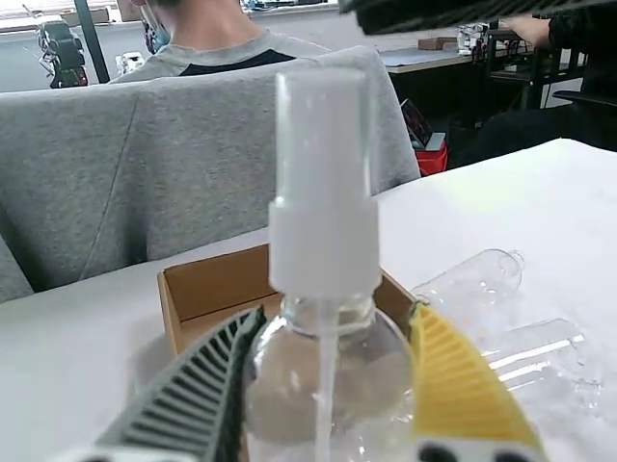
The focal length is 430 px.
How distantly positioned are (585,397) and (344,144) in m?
0.275

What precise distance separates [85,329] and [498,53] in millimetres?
1953

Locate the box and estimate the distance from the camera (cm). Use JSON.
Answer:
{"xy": [208, 284], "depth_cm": 38.8}

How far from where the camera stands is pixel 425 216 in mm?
524

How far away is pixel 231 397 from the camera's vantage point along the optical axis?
0.092 meters

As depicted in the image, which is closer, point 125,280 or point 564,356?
point 564,356

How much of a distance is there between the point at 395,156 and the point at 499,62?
158.0cm

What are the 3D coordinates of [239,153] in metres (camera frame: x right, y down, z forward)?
(-0.079, -0.087, 0.480)

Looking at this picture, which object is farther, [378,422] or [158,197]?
[158,197]

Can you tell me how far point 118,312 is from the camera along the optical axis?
1.408 feet

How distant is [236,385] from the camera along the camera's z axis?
0.095 meters

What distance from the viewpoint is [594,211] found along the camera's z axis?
47.9 cm

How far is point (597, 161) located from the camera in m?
0.596

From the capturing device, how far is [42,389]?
1.161ft

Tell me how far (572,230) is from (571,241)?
23mm

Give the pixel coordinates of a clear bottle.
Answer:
[323, 385]

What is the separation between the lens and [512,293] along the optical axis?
371 mm

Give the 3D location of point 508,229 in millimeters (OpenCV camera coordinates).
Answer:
(211, -3, 467)
